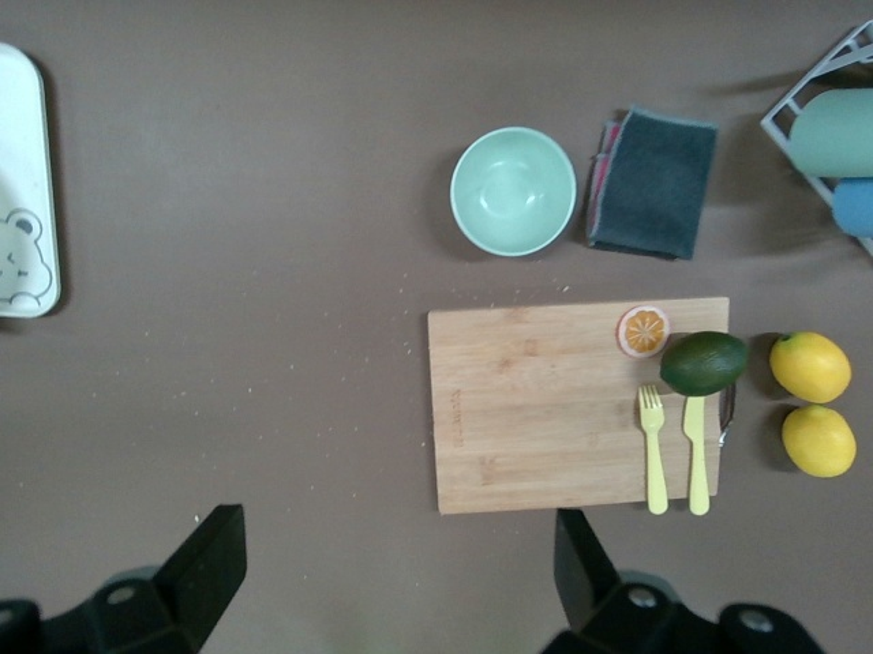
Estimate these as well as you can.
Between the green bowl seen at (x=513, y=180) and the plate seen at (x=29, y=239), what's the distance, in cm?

Estimated: 50.7 centimetres.

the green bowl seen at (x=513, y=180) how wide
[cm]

Somewhere near 12.0 centimetres.

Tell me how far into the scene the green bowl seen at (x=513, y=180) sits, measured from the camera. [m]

0.537 metres.

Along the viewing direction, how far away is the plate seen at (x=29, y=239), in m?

I'd estimate 0.546 metres.

